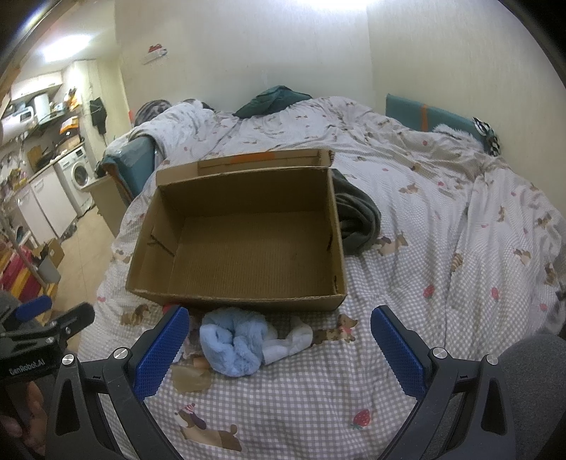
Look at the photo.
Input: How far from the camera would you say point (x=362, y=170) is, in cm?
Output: 59.5 cm
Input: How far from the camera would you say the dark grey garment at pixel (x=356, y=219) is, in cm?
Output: 35.8 cm
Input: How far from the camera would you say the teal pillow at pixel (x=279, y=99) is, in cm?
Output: 128.3 cm
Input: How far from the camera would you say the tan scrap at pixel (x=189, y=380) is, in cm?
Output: 20.6 cm
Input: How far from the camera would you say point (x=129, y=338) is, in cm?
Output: 26.0 cm
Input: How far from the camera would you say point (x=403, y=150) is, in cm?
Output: 69.9 cm
